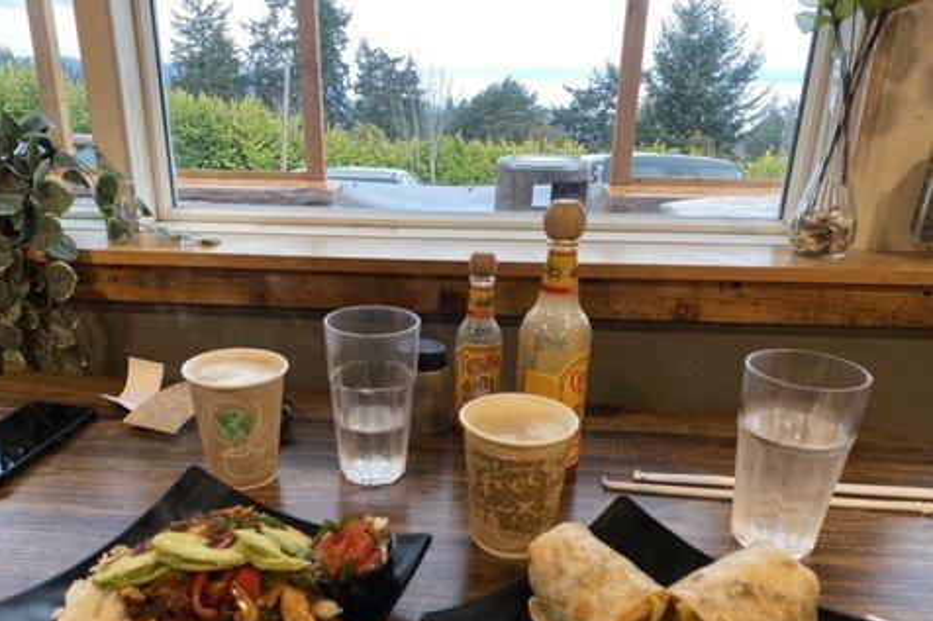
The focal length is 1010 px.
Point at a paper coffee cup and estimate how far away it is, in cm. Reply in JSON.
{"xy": [514, 467], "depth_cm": 64.9}
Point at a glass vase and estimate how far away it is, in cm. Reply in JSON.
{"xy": [828, 189], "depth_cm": 96.3}
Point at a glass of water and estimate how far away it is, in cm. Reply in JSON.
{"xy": [792, 443], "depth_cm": 70.3}
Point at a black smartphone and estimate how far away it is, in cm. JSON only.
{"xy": [6, 445], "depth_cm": 80.3}
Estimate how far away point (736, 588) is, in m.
0.560
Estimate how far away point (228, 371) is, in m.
0.746
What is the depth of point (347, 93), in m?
1.105
